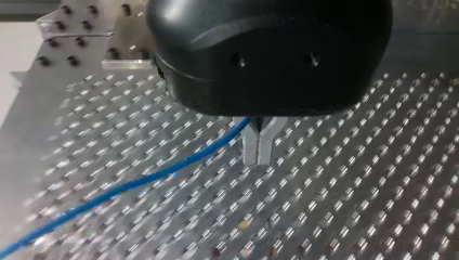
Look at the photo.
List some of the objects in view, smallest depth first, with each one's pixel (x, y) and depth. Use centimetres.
- black bolt: [43, 61], 33.6 cm
- black bolt: [73, 61], 33.7 cm
- black bolt: [114, 53], 34.4 cm
- black bolt: [144, 53], 34.6 cm
- black bolt: [80, 41], 35.8 cm
- black bolt: [60, 25], 37.3 cm

